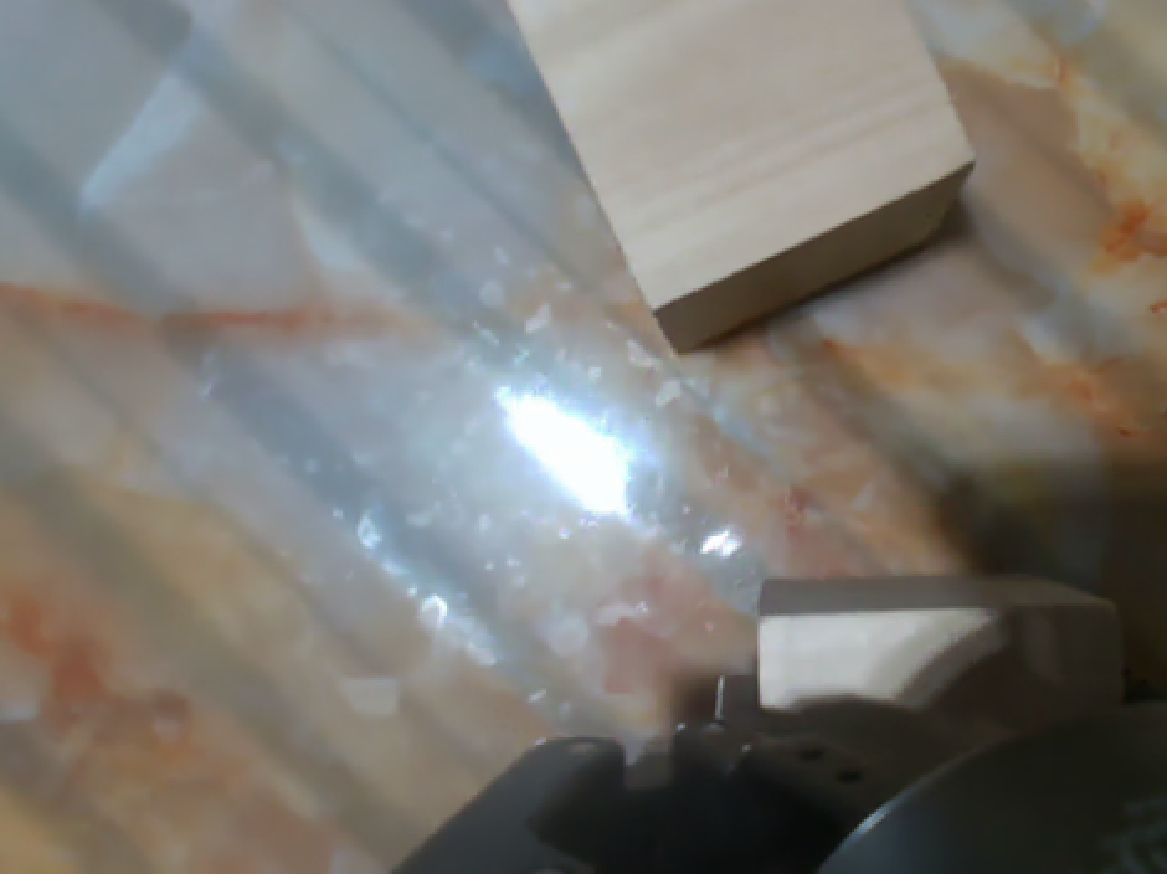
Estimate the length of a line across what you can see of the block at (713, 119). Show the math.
Actual size ≈ 5.9 cm
Endpoints: (590, 176), (915, 27)
Apparent size = sqrt((915 - 590)^2 + (176 - 27)^2) = 358 px
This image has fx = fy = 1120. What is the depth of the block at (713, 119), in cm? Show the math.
Distance = focal length * actual size / apparent size = 1120 * 5.9 / 358 = 18.5 cm
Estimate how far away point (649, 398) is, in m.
0.243
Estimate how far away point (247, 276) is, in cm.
24.6
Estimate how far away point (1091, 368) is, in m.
0.242
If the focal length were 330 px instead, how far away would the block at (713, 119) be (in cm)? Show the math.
Distance = focal length * actual size / apparent size = 330 * 5.9 / 358 = 5.4 cm
